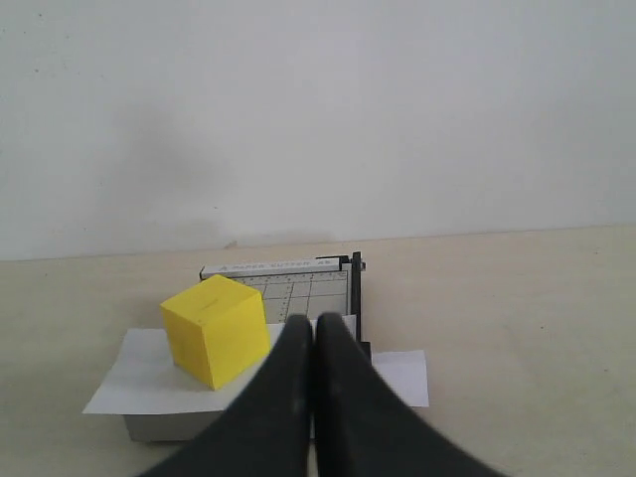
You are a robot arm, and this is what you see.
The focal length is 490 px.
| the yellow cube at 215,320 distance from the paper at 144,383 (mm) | 91 |
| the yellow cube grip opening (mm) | 91 |
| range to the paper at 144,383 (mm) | 406 |
